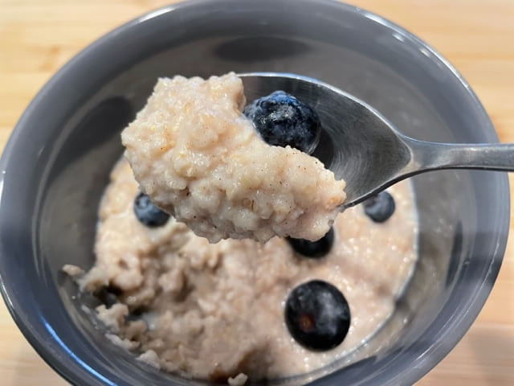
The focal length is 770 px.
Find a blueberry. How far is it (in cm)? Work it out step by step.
Position in the image: (285, 121)
Endpoints: (248, 104), (318, 137)
Apparent size = √((318 - 248)² + (137 - 104)²) = 77 px
Actual size ≈ 1.8 cm
Depth = focal length × actual size / apparent size = 770 × 1.8 / 77 = 18.0 cm
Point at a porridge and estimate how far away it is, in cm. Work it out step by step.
Position in the image: (234, 272)
Endpoints: (102, 199), (396, 298)
Apparent size = √((396 - 102)² + (298 - 199)²) = 310 px
Actual size ≈ 8.6 cm
Depth = focal length × actual size / apparent size = 770 × 8.6 / 310 = 21.4 cm
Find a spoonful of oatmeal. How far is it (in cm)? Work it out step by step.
Position in the image: (232, 161)
Endpoints: (134, 121), (340, 207)
Apparent size = √((340 - 134)² + (207 - 121)²) = 223 px
Actual size ≈ 5.1 cm
Depth = focal length × actual size / apparent size = 770 × 5.1 / 223 = 17.6 cm
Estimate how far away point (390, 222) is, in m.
0.23
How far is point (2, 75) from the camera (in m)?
0.25
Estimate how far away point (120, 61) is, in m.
0.21
